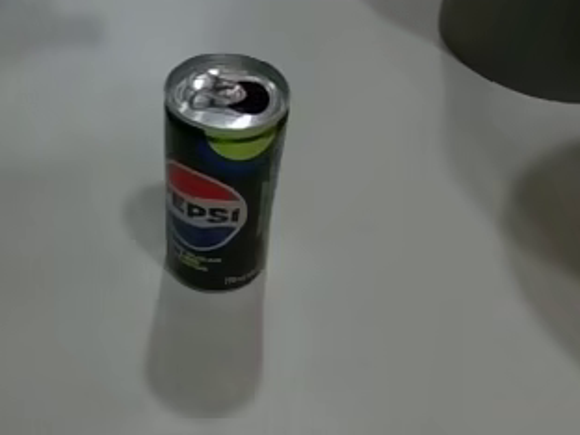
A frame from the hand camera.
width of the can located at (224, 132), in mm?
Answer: 47 mm
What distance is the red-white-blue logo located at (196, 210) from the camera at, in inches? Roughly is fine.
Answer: 13 in
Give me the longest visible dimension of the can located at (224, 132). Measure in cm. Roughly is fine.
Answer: 11 cm
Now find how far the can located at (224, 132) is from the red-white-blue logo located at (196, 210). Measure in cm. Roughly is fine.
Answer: 4 cm
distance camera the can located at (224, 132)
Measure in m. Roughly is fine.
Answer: 0.28 m
